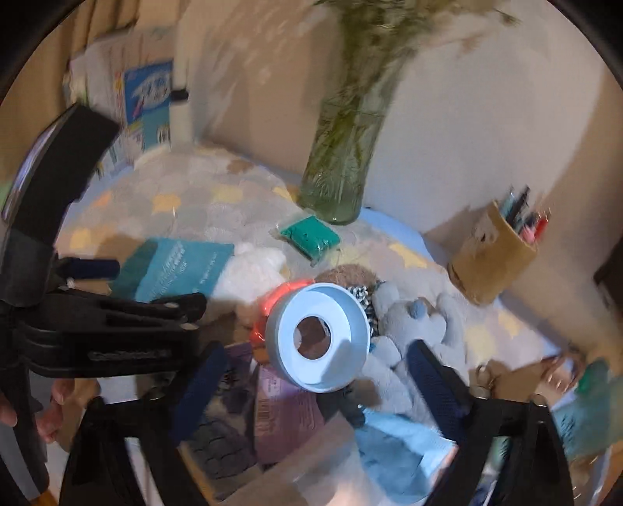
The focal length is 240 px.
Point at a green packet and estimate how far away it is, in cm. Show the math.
Location: (309, 233)
Endpoints: (297, 250), (322, 222)
Size in the image = √((322 − 297)² + (250 − 222)²) = 38 px
Physical size ≈ 4.2 cm
Depth = focal length × physical size ÷ size in the image = 240 × 4.2 ÷ 38 = 26.5 cm
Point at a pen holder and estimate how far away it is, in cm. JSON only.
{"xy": [495, 256], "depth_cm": 22.5}
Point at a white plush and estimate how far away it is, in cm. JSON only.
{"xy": [253, 272], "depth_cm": 19.6}
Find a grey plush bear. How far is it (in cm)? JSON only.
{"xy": [409, 331], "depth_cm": 17.3}
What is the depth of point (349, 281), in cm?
21.4
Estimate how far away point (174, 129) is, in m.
0.338
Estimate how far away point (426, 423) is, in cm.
14.2
